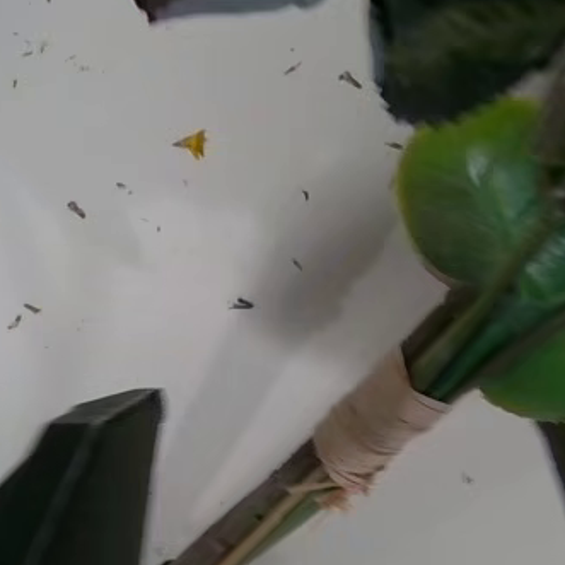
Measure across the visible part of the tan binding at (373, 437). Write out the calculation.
True size ≈ 1.2 cm
Edges: (339, 401), (394, 458)
Size in pixels = √((394 - 339)² + (458 - 401)²) = 79 px
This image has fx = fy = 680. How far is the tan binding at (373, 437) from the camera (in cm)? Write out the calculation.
Distance from the camera = focal length × true size / size in pixels = 680 × 1.2 / 79 = 10.3 cm
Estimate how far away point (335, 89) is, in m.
0.113
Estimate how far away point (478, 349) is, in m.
0.084
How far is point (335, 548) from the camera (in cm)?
15.7
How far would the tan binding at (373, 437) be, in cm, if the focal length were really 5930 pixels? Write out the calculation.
Distance from the camera = focal length × true size / size in pixels = 5930 × 1.2 / 79 = 90.1 cm
